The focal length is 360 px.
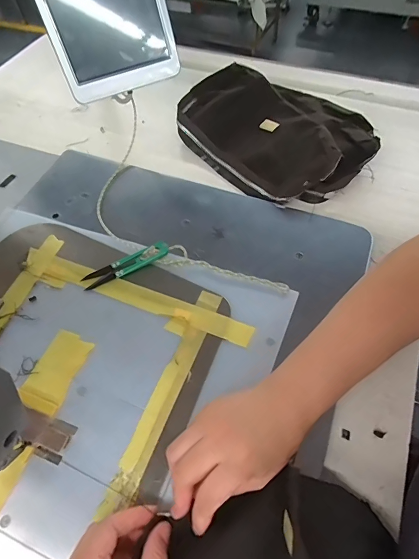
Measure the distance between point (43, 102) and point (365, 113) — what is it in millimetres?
549

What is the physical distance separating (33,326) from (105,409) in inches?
5.01

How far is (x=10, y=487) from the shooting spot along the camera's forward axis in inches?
12.39

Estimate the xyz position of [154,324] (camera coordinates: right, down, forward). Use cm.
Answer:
(-5.9, 4.9, 38.9)

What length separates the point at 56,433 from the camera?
33.3 centimetres

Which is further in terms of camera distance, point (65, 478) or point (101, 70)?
point (101, 70)

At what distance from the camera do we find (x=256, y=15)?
1963 millimetres

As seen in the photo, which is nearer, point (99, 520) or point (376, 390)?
point (99, 520)

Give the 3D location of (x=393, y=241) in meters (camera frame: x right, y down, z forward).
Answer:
(0.230, -0.047, 0.452)

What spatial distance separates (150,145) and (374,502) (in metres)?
0.528

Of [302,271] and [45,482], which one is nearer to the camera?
[45,482]

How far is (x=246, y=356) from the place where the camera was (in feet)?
1.207

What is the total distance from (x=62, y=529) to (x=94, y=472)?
1.82 inches

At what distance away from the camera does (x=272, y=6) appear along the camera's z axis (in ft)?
7.102

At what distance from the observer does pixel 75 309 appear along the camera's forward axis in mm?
404

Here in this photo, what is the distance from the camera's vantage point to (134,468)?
1.044 ft

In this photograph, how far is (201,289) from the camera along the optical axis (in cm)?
40.8

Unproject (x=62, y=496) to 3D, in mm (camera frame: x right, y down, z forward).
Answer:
(-125, 186, 309)

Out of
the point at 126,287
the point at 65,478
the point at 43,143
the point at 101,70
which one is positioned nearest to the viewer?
the point at 65,478

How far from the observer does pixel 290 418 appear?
0.290 metres

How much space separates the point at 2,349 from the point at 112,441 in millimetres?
156

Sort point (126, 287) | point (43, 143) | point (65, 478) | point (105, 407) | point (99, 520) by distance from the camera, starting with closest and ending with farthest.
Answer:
1. point (99, 520)
2. point (65, 478)
3. point (105, 407)
4. point (126, 287)
5. point (43, 143)
